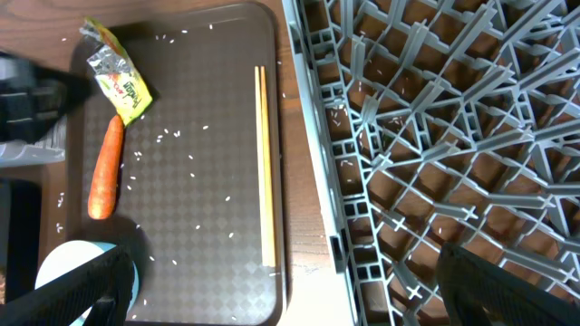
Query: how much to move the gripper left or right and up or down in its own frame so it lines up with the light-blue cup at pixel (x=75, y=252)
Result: Left by 25.1 cm, down by 16.9 cm
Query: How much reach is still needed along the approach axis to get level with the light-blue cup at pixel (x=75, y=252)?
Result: 19.5 cm
